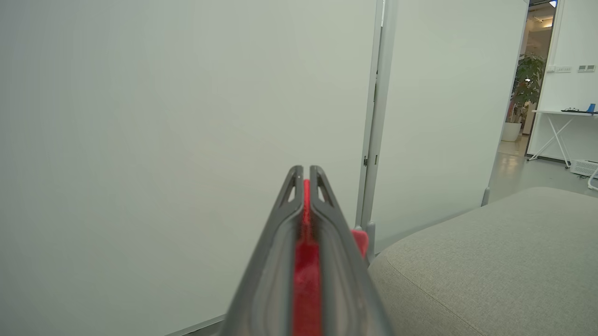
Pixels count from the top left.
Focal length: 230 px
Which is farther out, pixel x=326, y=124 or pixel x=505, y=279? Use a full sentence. Looking at pixel x=326, y=124 and pixel x=505, y=279, the one further back is pixel x=326, y=124.
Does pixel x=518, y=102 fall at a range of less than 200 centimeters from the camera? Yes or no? No.
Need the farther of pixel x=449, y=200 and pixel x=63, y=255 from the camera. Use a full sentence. Given pixel x=449, y=200 and pixel x=63, y=255, the farther one from the lens is pixel x=449, y=200.
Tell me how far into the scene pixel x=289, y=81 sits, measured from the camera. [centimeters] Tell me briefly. The photo places pixel x=289, y=81 at a depth of 56 centimeters.
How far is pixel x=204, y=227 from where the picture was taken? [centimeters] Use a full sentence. From where the picture was taken, pixel x=204, y=227 is about 55 centimeters away.
